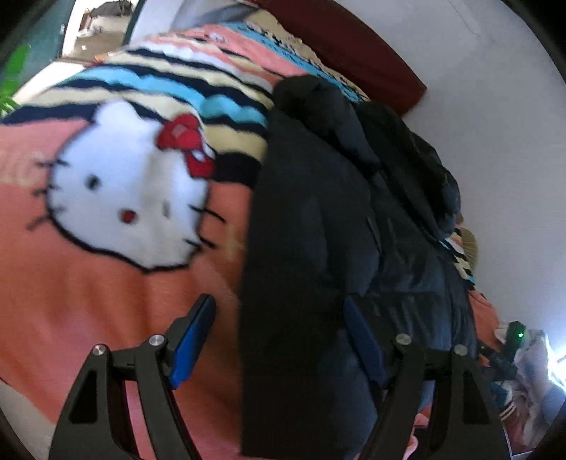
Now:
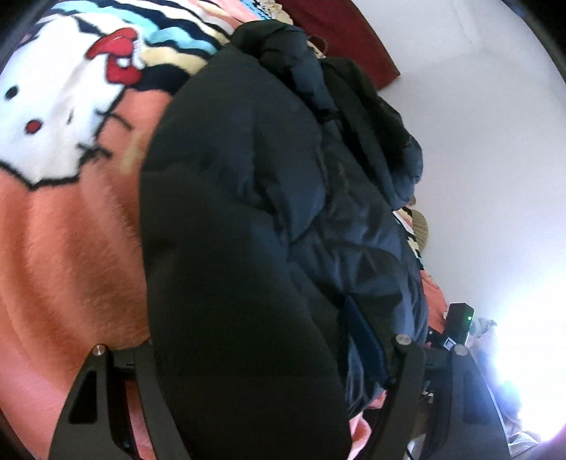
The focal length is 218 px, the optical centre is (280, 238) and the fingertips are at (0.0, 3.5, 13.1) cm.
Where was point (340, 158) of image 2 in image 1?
[387, 211]
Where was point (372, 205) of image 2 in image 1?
[417, 253]
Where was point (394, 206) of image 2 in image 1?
[440, 238]
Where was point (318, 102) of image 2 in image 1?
[362, 157]
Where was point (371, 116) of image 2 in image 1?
[411, 162]
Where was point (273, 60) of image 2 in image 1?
[318, 124]
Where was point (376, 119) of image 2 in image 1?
[415, 163]
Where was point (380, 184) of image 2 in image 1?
[425, 222]
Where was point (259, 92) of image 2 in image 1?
[318, 174]
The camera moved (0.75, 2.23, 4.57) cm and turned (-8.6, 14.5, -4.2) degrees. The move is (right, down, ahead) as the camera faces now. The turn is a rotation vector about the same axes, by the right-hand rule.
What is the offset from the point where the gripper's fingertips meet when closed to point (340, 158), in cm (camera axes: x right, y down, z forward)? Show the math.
Same point in image 1: (387, 211)
Lens distortion: too large to triangulate
Depth ≈ 19.4 cm
Right of the camera ≈ 5.8 cm
Down from the camera ≈ -7.7 cm
From the fingertips = (right, down, depth) − fingertips = (5.8, -7.7, 19.4) − (0.0, 3.5, 13.1) = (5.8, -11.2, 6.3) cm
Between the fingers? no
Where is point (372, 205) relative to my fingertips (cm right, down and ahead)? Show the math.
Same point in image 1: (417, 253)
Lens distortion: too large to triangulate
Depth ≈ 16.5 cm
Right of the camera ≈ 7.5 cm
Down from the camera ≈ -2.7 cm
From the fingertips = (right, down, depth) − fingertips = (7.5, -2.7, 16.5) − (0.0, 3.5, 13.1) = (7.5, -6.2, 3.4) cm
Between the fingers? no
